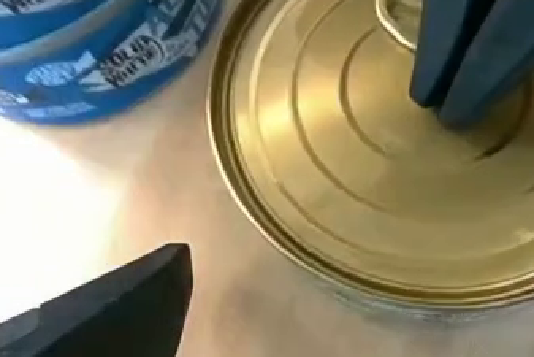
Q: Is the gold tin located at <442, 219> positioned less than 4 centimetres from the arm's fingertips?
A: Yes
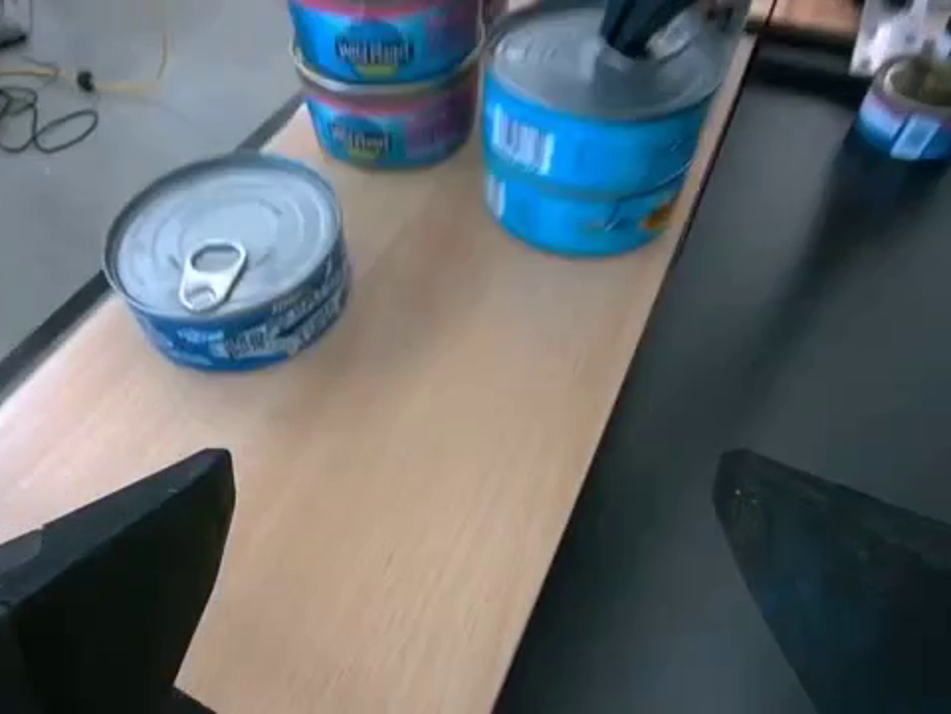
Q: Is the silver lid located at <557, 66> positioned less than 7 centimetres from the arm's fingertips?
A: No
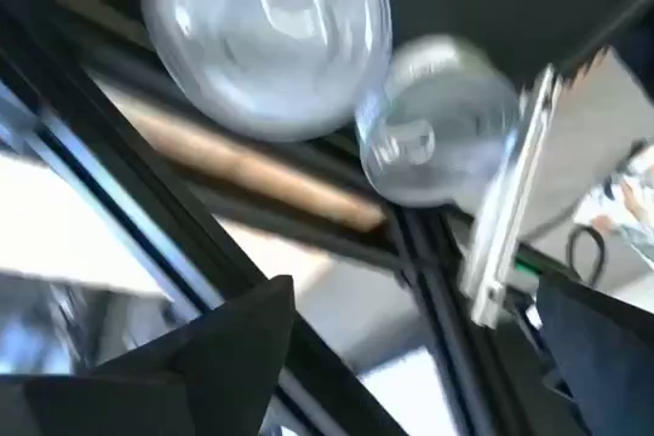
Q: Is the silver-lidded can located at <436, 116> positioned less than 20 centimetres from the arm's fingertips?
A: Yes
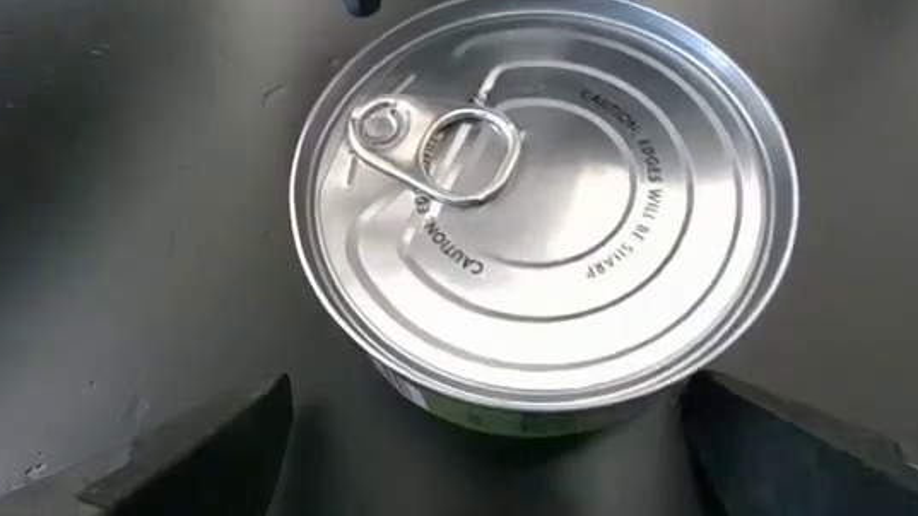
Q: Is the silver-lidded can located at <546, 187> positioned less than 8 centimetres from the arm's fingertips?
A: Yes
